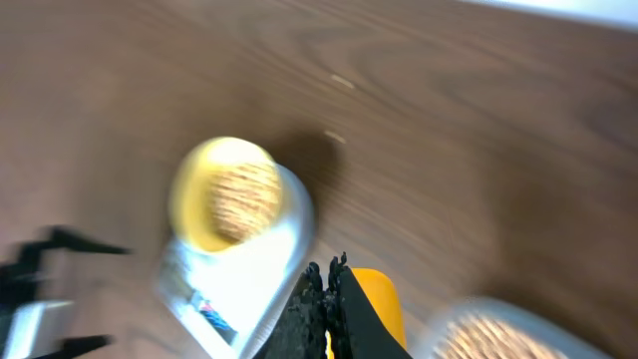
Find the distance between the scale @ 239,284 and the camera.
35 centimeters
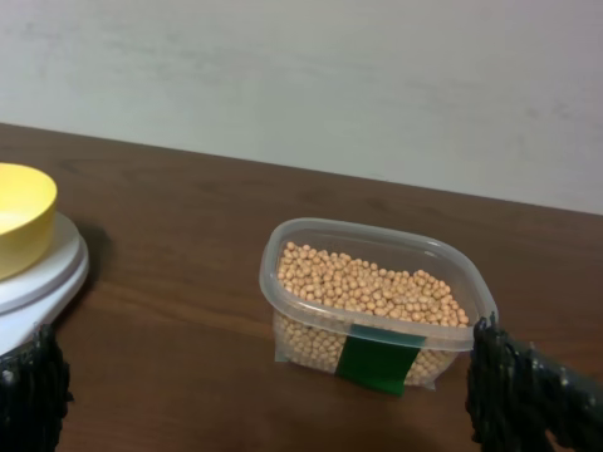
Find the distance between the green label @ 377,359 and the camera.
27 centimeters
